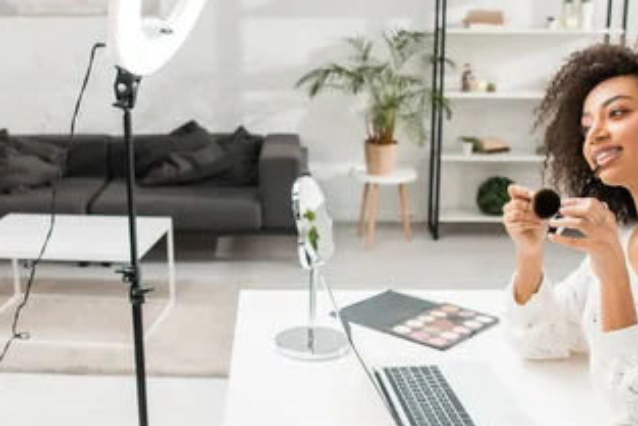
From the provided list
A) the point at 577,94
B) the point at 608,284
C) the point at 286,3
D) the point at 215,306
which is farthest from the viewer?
the point at 286,3

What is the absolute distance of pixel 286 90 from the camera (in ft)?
15.9

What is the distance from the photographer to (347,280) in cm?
388

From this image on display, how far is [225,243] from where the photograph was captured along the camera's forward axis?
14.9ft

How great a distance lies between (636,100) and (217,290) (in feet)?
8.72

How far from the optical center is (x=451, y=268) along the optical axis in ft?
13.5

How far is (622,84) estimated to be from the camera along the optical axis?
52.3 inches

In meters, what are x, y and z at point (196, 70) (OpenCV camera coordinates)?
(-0.67, -0.78, 4.80)

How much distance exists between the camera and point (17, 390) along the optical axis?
2772 millimetres

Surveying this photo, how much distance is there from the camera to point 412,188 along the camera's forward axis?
16.3 feet

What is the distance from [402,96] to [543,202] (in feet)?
10.3

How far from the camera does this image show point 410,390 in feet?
4.42

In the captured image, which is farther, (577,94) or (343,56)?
(343,56)

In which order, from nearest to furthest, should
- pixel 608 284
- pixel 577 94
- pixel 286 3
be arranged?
pixel 608 284, pixel 577 94, pixel 286 3

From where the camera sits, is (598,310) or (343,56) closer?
(598,310)

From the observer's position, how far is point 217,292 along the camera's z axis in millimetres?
3728

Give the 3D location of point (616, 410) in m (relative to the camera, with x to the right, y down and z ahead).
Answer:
(0.40, 0.27, 1.19)

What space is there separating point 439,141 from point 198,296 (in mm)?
1599

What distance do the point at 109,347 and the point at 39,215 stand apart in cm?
95

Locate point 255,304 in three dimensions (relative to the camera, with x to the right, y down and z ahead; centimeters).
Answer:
(-12, 18, 172)

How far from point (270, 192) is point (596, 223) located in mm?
2960

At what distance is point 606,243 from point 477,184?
379cm

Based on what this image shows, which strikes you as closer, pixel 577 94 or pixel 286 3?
pixel 577 94
